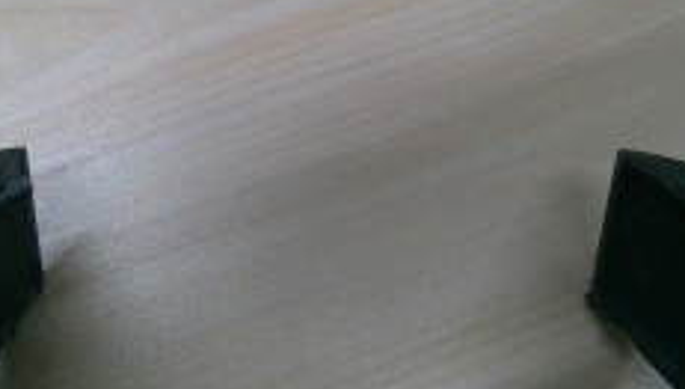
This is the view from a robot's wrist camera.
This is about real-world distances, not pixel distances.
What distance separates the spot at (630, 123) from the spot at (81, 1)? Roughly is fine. 4 in.
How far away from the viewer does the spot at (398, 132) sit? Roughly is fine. 5 in.
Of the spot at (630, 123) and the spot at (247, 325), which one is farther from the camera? The spot at (630, 123).
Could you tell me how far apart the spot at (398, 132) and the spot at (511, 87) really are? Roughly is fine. 1 in.
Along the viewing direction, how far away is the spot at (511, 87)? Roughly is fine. 5 in.
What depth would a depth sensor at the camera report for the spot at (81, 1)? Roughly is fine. 5 in.
